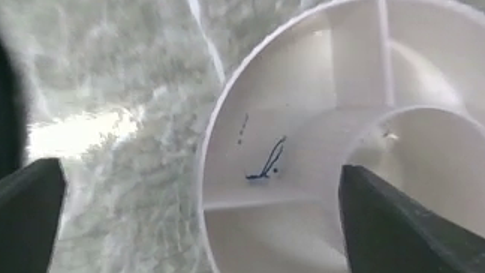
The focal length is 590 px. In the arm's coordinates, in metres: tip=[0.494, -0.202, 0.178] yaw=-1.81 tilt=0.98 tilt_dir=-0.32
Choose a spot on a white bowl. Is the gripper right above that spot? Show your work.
White bowl: at (476, 155)
Going straight down, the gripper lands at: (179, 167)
Gap right in the picture ≈ 0.102 m
Gap up in the picture ≈ 0.006 m
Picture right, in the arm's axes = (cos(yaw), sin(yaw)) = (cos(-1.81), sin(-1.81)) = (-0.237, -0.972)
Picture up, in the arm's axes = (-sin(yaw), cos(yaw)) = (0.972, -0.237)
Move = gap right × picture right + gap up × picture up = 0.102 × (-0.237, -0.972) + 0.006 × (0.972, -0.237) = (-0.018, -0.101) m
New position = tip + move = (0.494, -0.202) + (-0.018, -0.101) = (0.476, -0.303) m
Distance to move = √((-0.018)² + (-0.101)²) = 0.103 m
Lined up (within 0.02 m)? 0.103 ≥ 0.02, so no
